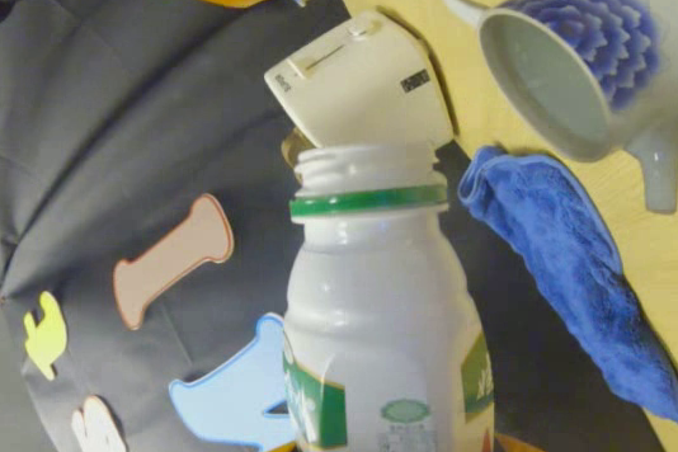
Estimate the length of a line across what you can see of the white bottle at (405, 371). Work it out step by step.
Real span ~ 5.5 cm
Edges: (286, 386), (488, 362)
Span in pixels = sqrt((488 - 286)**2 + (386 - 362)**2) = 203 px
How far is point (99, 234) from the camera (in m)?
0.790
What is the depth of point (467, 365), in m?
0.101
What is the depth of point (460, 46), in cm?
29.9
